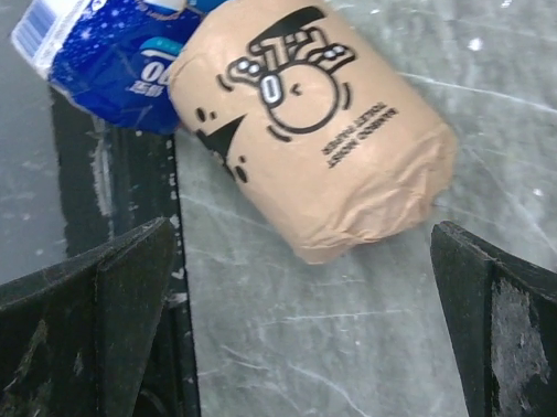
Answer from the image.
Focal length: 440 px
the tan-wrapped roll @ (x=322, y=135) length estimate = 140 mm
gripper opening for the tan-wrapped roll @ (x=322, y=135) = 96 mm
